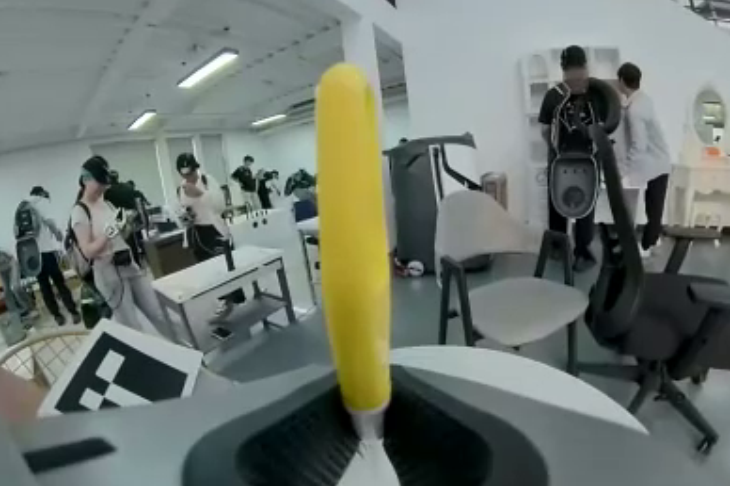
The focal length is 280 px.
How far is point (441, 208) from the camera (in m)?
1.075
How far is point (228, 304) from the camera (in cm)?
180.3
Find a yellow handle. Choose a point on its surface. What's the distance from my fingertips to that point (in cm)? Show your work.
Where the fingertips would meet: at (361, 361), depth ≈ 10.7 cm
Yellow handle: at (354, 264), depth ≈ 7.6 cm
Ahead = object depth - fingertip depth = 7.6 - 10.7 = -3.1 cm
Right of the fingertips ≈ 0.0 cm
Down from the fingertips ≈ -4.3 cm
Distance = sqrt(ahead^2 + right^2 + down^2) = sqrt((-3.1)^2 + 0.0^2 + (-4.3)^2) = 5.3 cm
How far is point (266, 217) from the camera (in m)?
4.821
